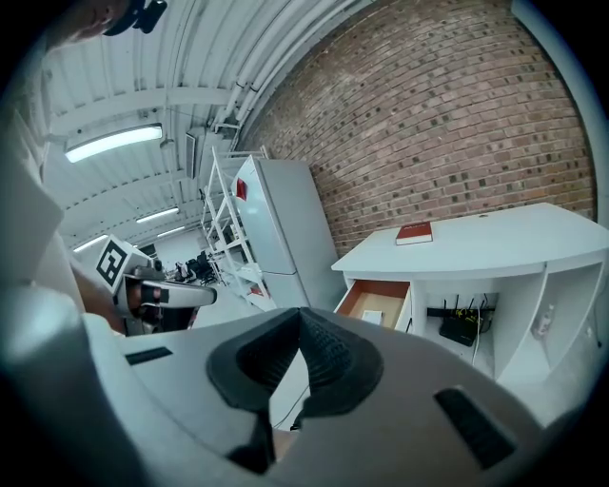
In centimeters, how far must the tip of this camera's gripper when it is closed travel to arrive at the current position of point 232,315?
258.9

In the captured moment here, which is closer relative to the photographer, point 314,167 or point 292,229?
point 292,229

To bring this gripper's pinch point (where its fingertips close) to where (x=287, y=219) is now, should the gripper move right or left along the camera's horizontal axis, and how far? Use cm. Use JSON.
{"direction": "left", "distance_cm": 10.3}

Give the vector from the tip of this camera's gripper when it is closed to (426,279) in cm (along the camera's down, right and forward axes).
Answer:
(8.6, 43.7, 29.4)

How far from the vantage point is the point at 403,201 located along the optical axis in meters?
0.846

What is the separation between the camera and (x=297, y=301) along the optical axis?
1.038 metres

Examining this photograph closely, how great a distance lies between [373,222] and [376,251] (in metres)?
0.467

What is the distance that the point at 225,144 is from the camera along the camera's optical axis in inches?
76.18

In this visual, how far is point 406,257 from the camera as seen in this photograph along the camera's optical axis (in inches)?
19.50

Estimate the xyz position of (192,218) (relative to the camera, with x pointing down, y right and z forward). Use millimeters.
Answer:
(-769, -4031, 4457)

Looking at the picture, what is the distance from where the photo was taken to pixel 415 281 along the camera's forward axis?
488 mm

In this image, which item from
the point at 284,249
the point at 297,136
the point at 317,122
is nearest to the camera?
the point at 284,249

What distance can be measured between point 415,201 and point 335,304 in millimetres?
1061

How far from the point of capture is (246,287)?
85.41 inches

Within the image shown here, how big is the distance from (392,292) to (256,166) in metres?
1.079

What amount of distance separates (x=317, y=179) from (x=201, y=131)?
195.3 centimetres

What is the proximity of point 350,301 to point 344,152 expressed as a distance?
42.23 inches

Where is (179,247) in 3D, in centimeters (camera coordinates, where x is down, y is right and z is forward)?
(32.0, -469.2, 444.7)

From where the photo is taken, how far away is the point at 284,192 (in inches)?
39.75

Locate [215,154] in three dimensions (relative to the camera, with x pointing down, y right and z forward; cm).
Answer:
(-84.6, -87.4, 117.9)

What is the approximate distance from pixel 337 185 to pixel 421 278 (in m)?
0.980

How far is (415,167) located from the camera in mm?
722

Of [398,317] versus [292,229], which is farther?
[292,229]

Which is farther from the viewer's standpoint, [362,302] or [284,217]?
[284,217]

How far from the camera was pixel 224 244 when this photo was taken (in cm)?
202.2

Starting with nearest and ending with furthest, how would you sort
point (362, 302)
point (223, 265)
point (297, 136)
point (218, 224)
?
1. point (362, 302)
2. point (297, 136)
3. point (218, 224)
4. point (223, 265)

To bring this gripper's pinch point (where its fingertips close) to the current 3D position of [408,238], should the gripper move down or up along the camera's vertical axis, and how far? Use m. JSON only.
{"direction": "up", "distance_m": 0.058}
